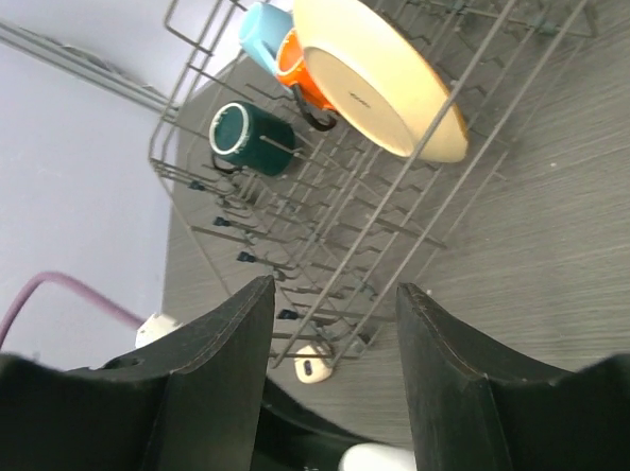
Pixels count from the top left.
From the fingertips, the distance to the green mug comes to 41.8 cm.
